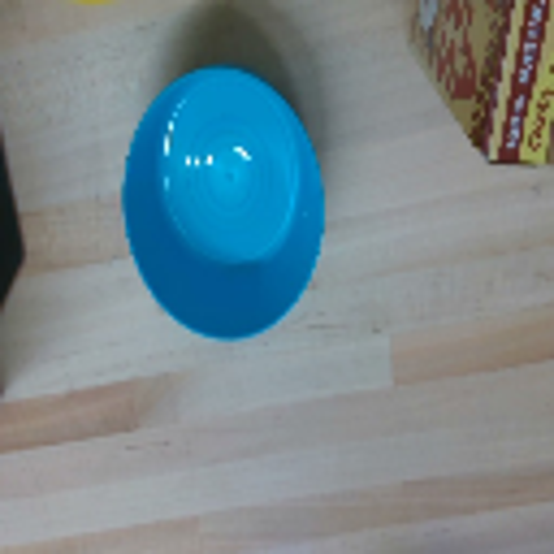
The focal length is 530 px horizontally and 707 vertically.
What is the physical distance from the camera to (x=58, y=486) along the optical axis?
1.451 ft

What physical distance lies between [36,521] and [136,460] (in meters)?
0.10

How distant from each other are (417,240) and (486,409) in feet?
0.42

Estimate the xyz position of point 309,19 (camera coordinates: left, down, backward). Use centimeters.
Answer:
(-1.8, -11.1, -31.1)

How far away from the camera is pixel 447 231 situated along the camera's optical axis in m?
0.36

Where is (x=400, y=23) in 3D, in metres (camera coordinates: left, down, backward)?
(-0.071, -0.109, -0.312)

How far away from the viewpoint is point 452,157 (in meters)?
0.34

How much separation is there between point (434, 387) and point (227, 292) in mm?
171

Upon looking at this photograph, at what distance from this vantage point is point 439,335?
1.281ft

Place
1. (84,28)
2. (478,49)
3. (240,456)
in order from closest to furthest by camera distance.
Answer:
(478,49)
(84,28)
(240,456)

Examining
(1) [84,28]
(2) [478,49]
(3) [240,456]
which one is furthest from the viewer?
(3) [240,456]

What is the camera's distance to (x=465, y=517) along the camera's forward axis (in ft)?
1.50

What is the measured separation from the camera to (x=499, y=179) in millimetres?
347

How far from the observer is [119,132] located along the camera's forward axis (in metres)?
0.34

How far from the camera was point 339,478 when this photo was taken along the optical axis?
1.447ft

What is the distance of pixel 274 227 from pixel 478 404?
0.19 m

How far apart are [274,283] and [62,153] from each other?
14.8 cm

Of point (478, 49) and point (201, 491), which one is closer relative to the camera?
point (478, 49)

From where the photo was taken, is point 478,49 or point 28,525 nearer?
point 478,49

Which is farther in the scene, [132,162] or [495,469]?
[495,469]

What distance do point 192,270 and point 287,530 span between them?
0.680 ft

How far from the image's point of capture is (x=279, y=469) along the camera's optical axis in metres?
0.44

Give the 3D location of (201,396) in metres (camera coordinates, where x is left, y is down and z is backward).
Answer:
(0.059, 0.069, -0.410)
